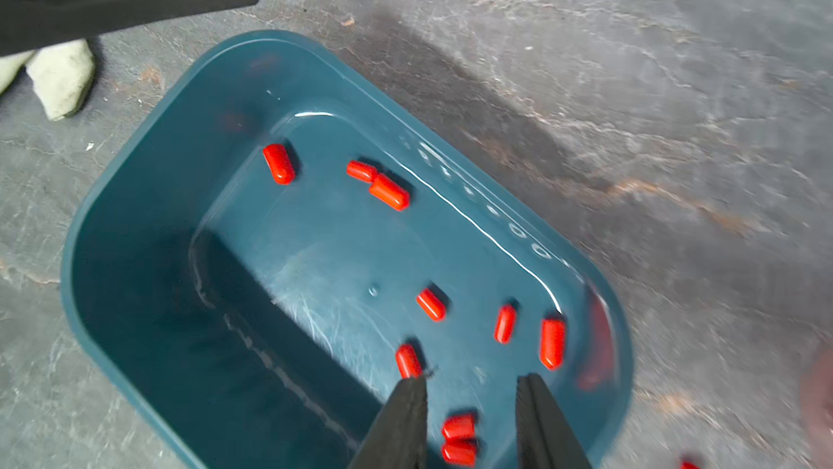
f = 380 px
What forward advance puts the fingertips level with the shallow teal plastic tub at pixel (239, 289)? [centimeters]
11.6cm
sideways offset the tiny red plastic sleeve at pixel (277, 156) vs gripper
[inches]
left 4.7in
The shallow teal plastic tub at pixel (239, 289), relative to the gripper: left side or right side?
left
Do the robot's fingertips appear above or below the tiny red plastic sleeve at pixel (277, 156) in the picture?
below
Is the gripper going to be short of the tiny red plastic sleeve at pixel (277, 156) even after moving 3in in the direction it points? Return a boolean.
true
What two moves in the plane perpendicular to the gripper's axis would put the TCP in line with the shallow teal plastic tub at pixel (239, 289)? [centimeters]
left 14.1cm, then down 6.4cm
